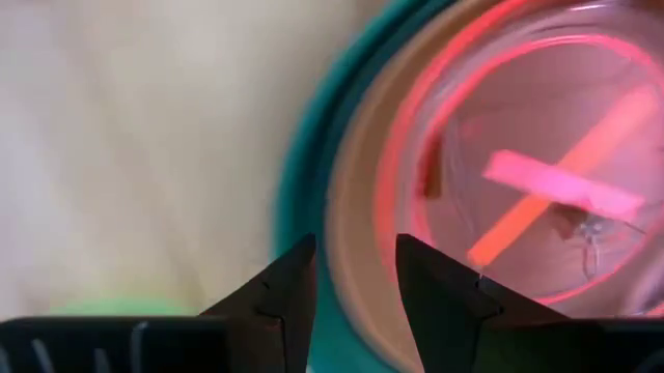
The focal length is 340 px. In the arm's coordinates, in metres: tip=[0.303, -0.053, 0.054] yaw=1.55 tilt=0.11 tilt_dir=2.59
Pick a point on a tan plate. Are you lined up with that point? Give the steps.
Tan plate: pixel (357, 177)
Spot straight below the gripper: (348, 201)
Gap right in the picture ≈ 0.004 m
Gap up in the picture ≈ 0.011 m
Picture right, in the arm's axes = (cos(yaw), sin(yaw)) = (cos(1.55), sin(1.55)) = (0.021, 1.000)
Picture up, in the arm's axes = (-sin(yaw), cos(yaw)) = (-1.000, 0.021)
Move = gap right · picture right + gap up · picture up = 0.004 · (0.021, 1.000) + 0.011 · (-1.000, 0.021) = (-0.011, 0.004) m
Goal = tip + move = (0.303, -0.053) + (-0.011, 0.004) = (0.292, -0.049) m
Distance to move = √((-0.011)² + 0.004²) = 0.012 m
Lined up (within 0.02 m)? 0.012 < 0.02, so yes
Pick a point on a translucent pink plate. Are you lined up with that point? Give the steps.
Translucent pink plate: pixel (519, 114)
Spot straight below the gripper: (348, 201)
Gap right in the picture ≈ 0.076 m
Gap up in the picture ≈ 0.040 m
Picture right, in the arm's axes = (cos(yaw), sin(yaw)) = (cos(1.55), sin(1.55)) = (0.021, 1.000)
Picture up, in the arm's axes = (-sin(yaw), cos(yaw)) = (-1.000, 0.021)
Move = gap right · picture right + gap up · picture up = 0.076 · (0.021, 1.000) + 0.040 · (-1.000, 0.021) = (-0.038, 0.077) m
Goal = tip + move = (0.303, -0.053) + (-0.038, 0.077) = (0.265, 0.024) m
Distance to move = √((-0.038)² + 0.077²) = 0.086 m
Lined up (within 0.02 m)? 0.086 ≥ 0.02, so no
